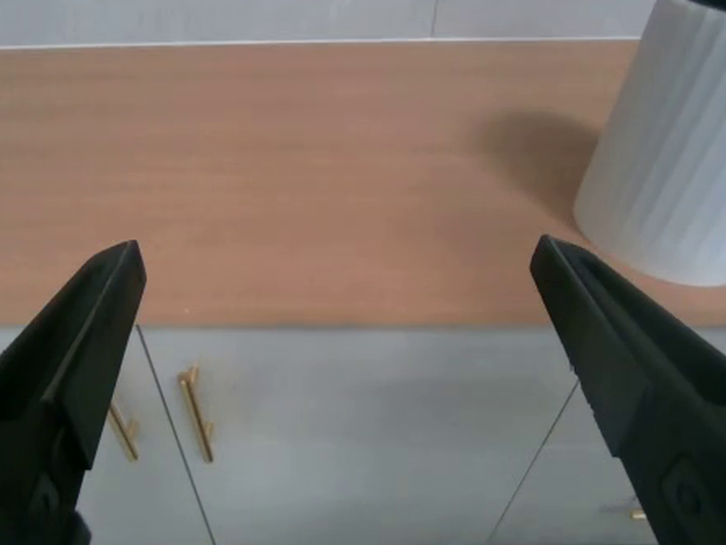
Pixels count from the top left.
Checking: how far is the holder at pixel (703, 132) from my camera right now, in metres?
Approximately 0.373 m.

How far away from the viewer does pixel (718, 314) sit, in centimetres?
Approximately 43.5 cm.

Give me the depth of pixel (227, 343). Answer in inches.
Approximately 16.1 in.

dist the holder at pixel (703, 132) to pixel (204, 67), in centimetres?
Approximately 59.8 cm.

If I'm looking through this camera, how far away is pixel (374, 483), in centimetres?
Approximately 65.4 cm.

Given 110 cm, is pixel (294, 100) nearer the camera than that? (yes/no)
Yes.

